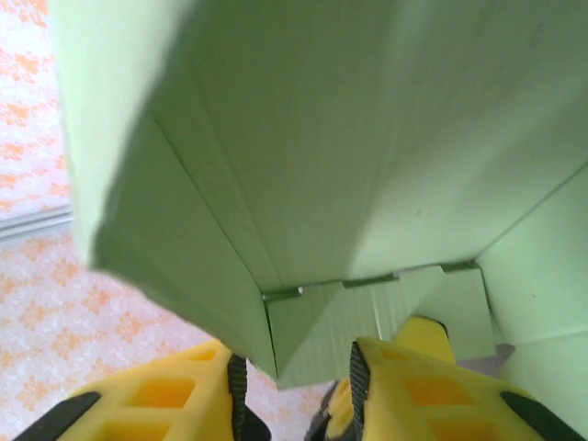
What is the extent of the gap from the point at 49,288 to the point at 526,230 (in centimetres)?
83.3

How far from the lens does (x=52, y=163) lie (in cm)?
61.3

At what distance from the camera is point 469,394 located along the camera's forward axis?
6.3 centimetres

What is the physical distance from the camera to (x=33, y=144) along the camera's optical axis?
560mm

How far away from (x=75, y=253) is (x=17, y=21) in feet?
1.57

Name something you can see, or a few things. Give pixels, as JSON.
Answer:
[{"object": "box", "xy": [322, 138]}]

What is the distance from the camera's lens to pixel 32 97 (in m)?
0.48

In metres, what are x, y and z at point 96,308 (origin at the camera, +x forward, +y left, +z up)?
(0.697, 0.394, -0.177)

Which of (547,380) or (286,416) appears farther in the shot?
(286,416)

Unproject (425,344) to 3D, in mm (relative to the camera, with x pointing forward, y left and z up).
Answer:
(148, -53, -53)

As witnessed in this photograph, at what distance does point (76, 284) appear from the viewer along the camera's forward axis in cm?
71.4

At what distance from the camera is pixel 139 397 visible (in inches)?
2.61

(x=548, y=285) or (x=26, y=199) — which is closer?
(x=548, y=285)

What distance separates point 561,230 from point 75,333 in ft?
2.60

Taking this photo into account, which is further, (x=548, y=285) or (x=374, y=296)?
(x=374, y=296)

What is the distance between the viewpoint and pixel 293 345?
0.520ft

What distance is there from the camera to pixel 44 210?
2.405ft

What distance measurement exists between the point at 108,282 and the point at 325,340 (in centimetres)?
68.4
